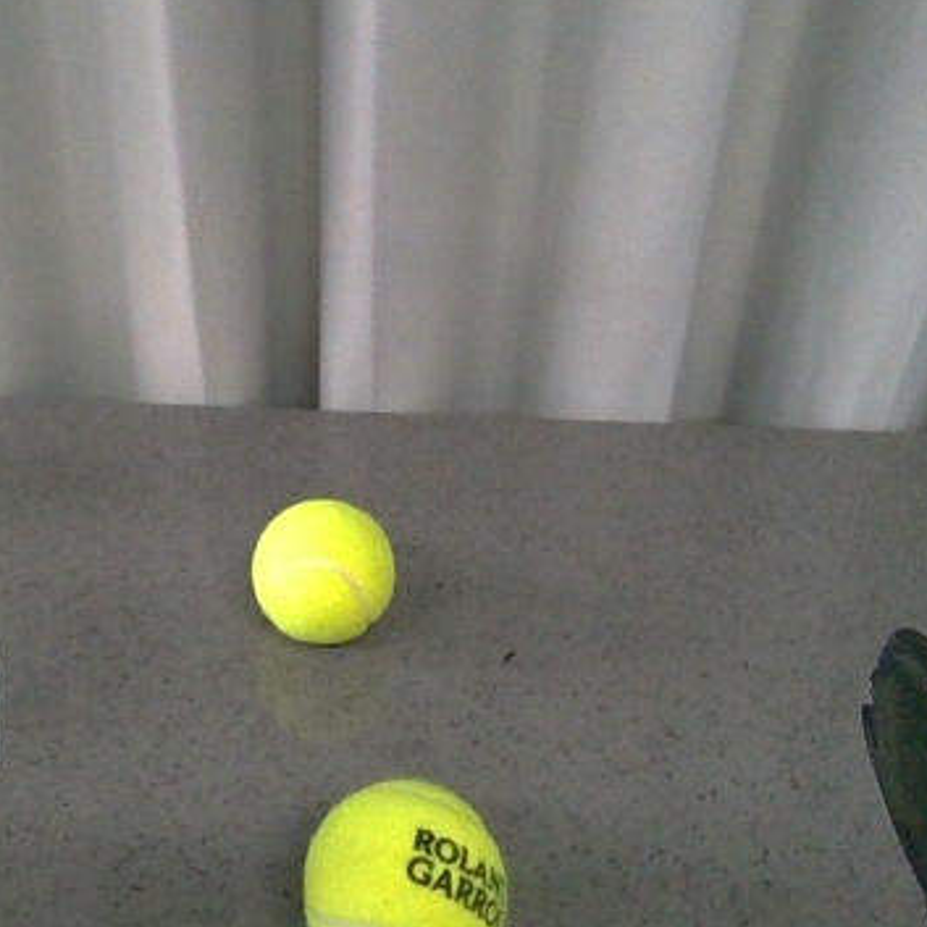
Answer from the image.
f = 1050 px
How long is a straight line from the fingertips to the yellow ball at (408, 888) (centimeters)? Reply in plain English.
24.6 centimeters, roughly.
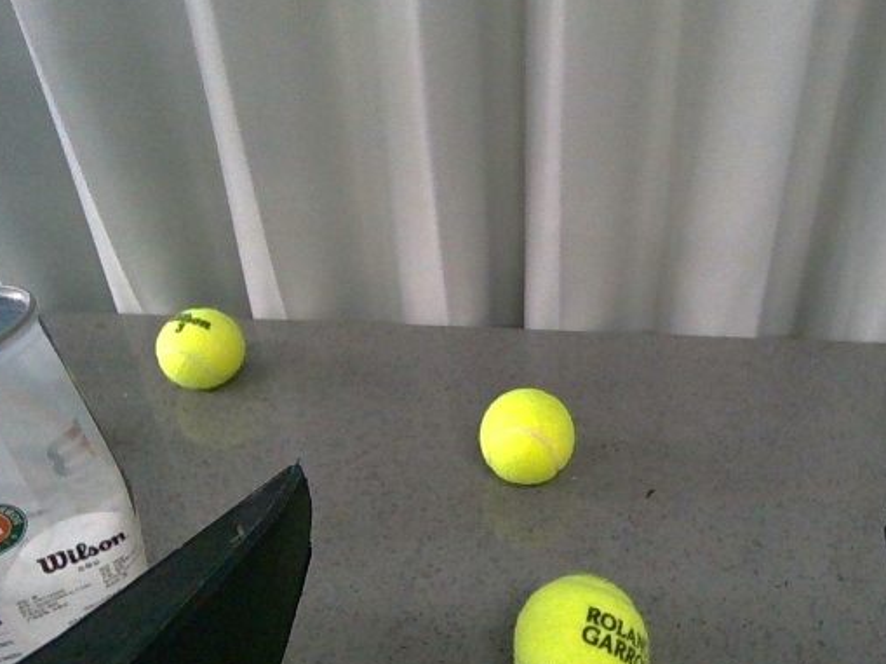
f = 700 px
How long is a straight line from the fingertips to the yellow ball at (583, 649) (centimeters)? Reply in plain English.
24.5 centimeters, roughly.
